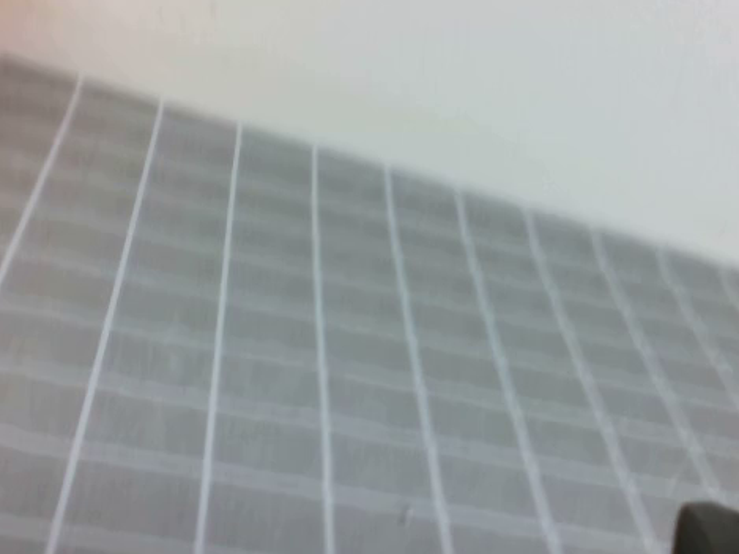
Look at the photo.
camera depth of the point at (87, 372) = 0.387 m
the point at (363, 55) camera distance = 0.605 m
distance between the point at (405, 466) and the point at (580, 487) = 0.086 m
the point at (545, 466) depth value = 0.434 m
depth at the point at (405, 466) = 0.403 m
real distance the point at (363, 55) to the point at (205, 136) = 0.111 m
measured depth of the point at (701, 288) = 0.640 m
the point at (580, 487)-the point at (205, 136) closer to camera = The point at (580, 487)
